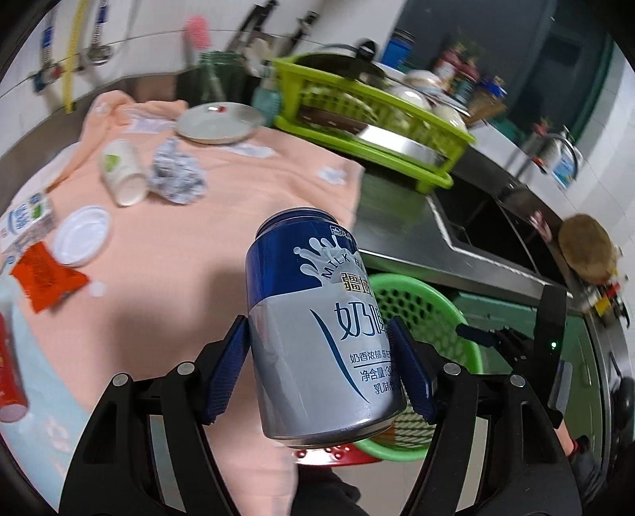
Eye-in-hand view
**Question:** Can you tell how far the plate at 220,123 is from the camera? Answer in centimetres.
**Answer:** Around 43.9 centimetres

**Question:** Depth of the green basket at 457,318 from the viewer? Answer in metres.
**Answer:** Around 0.348 metres

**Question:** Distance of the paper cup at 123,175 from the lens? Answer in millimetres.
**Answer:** Around 215 millimetres

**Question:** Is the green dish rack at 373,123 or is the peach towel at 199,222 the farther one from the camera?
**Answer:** The green dish rack

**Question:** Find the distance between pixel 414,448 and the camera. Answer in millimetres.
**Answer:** Around 213 millimetres

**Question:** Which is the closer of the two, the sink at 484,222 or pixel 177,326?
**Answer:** Pixel 177,326

